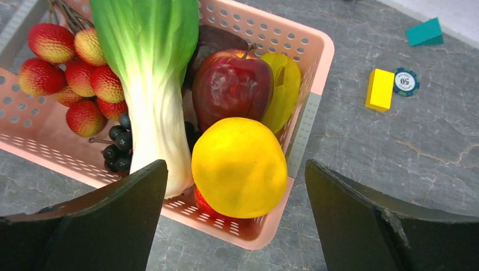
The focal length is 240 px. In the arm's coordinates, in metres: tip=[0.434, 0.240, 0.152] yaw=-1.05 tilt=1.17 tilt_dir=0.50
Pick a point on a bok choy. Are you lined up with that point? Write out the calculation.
Bok choy: at (147, 28)
Going straight down, the gripper lands at: (234, 167)
Error right in the picture ≈ -0.069 m
Error up in the picture ≈ 0.107 m
Picture right, in the arm's axes = (cos(yaw), sin(yaw)) = (cos(-1.05), sin(-1.05)) = (0.498, -0.867)
Picture up, in the arm's axes = (-sin(yaw), cos(yaw)) = (0.867, 0.498)
Move = error right · picture right + error up · picture up = -0.069 · (0.498, -0.867) + 0.107 · (0.867, 0.498) = (0.058, 0.113) m
Goal = tip + move = (0.434, 0.240) + (0.058, 0.113) = (0.492, 0.353) m
Distance to move = √(0.058² + 0.113²) = 0.127 m
Lined up (within 0.02 m)? 0.127 ≥ 0.02, so no
